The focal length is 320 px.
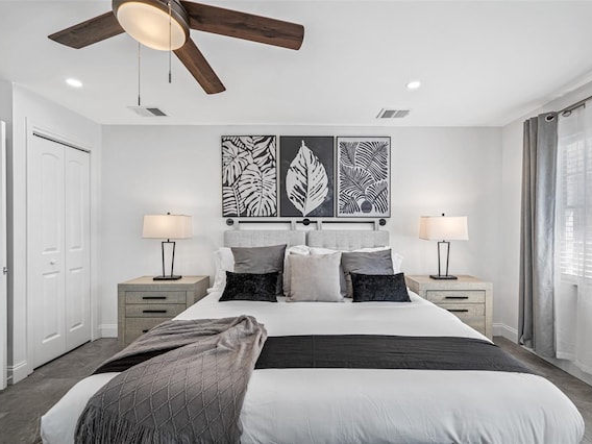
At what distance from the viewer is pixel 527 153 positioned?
3111 millimetres

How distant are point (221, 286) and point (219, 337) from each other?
1464 mm

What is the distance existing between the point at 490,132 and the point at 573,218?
1534 mm

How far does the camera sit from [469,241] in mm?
3793

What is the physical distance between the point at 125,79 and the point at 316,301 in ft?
8.00

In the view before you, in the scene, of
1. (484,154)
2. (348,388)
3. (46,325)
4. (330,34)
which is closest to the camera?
(348,388)

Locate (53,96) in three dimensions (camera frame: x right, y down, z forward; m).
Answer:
(-2.28, -1.19, 3.12)

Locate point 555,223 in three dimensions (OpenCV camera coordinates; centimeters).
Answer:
(239, 1, 283)

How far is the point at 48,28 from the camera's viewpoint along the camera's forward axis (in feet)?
6.63

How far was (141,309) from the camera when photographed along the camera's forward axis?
10.8 ft

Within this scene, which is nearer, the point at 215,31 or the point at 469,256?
the point at 215,31

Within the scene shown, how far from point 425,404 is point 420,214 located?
9.31 ft

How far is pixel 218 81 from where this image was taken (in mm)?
2082

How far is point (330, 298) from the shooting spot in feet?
9.06

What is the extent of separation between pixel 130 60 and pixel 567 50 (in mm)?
3073

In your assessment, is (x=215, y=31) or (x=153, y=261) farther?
(x=153, y=261)

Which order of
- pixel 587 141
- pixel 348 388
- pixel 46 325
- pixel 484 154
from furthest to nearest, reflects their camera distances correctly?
pixel 484 154, pixel 46 325, pixel 587 141, pixel 348 388

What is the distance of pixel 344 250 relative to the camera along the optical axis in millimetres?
3550

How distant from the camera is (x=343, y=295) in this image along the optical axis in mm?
2969

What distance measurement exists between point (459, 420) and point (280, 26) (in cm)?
185

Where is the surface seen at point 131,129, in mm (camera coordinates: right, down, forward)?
(-1958, -1105, 3917)

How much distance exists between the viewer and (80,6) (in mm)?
1794

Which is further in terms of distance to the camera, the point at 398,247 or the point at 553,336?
the point at 398,247
